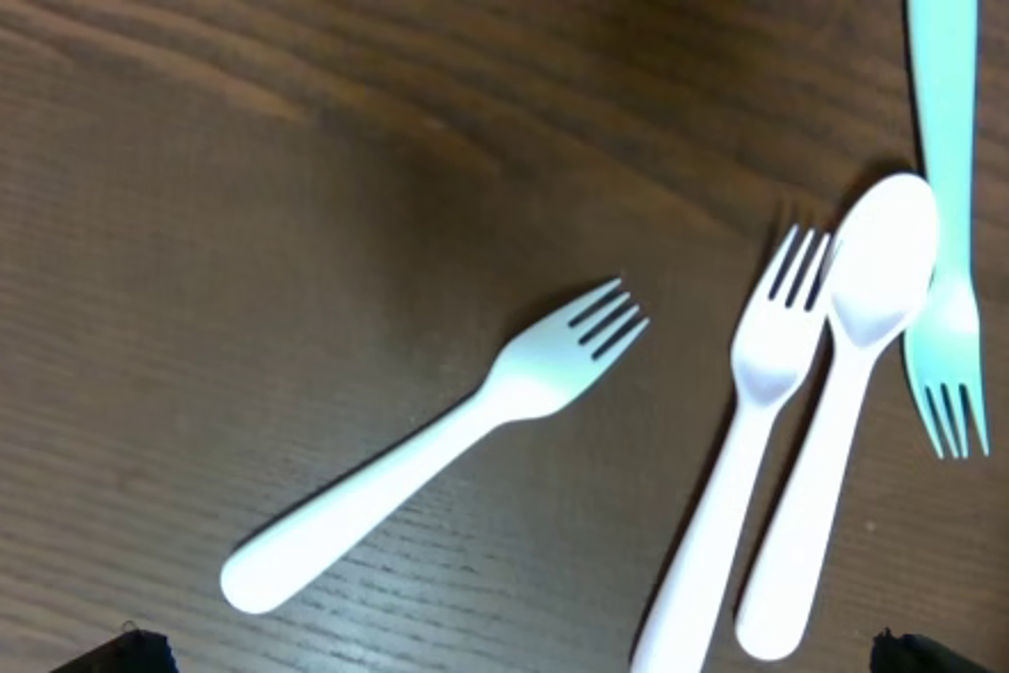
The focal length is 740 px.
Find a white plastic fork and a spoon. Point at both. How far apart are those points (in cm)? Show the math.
White plastic fork: pixel (560, 354), depth ≈ 22.9 cm
Spoon: pixel (884, 242), depth ≈ 23.1 cm
Difference in the image plane ≈ 10.8 cm
Depth difference = 23.1 - 22.9 = 0.2 cm
Straight-line distance = sqrt(difference in the image plane^2 + depth difference^2) = sqrt(10.8^2 + 0.2^2) = 10.8 cm
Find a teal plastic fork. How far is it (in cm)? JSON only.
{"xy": [939, 343], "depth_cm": 24.0}
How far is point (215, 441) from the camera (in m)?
0.234
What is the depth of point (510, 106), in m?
0.229
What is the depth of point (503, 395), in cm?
23.3
